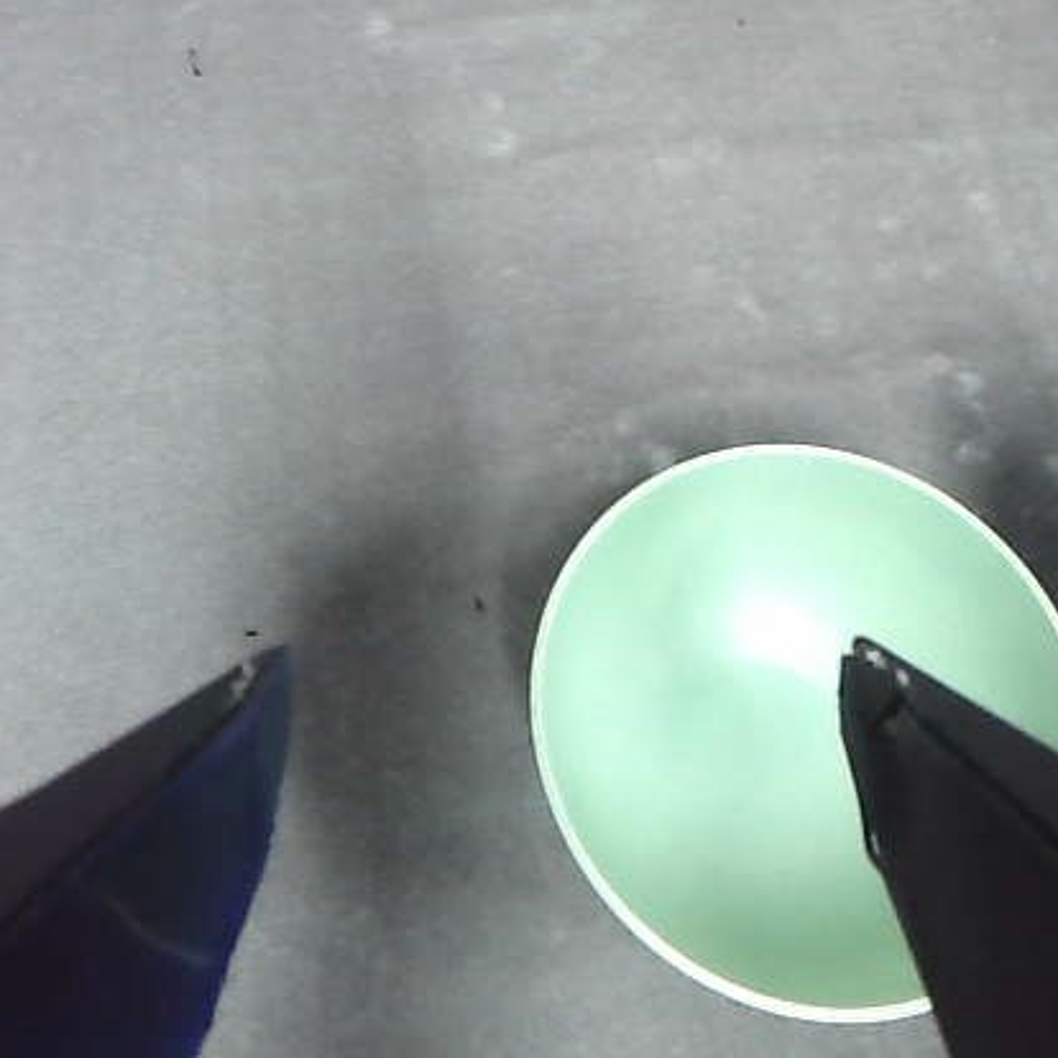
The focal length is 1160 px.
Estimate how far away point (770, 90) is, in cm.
51.0
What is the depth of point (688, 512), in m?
0.346
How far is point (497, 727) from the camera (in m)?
0.370
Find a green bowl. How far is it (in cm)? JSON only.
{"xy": [706, 612], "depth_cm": 37.5}
